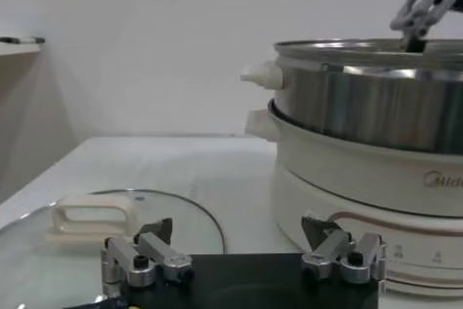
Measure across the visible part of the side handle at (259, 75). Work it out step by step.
Physical size ≈ 4.6 cm
Opposite edges: (240, 75), (283, 75)
Apparent size = 283 − 240 = 43 px
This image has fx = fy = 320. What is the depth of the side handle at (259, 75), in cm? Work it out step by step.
Depth = focal length × physical size ÷ apparent size = 320 × 4.6 ÷ 43 = 34.2 cm
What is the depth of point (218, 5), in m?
0.66
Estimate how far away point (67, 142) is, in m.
0.78
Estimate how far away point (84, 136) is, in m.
0.77
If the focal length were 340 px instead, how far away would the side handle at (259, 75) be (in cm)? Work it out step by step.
Depth = focal length × physical size ÷ apparent size = 340 × 4.6 ÷ 43 = 36.4 cm
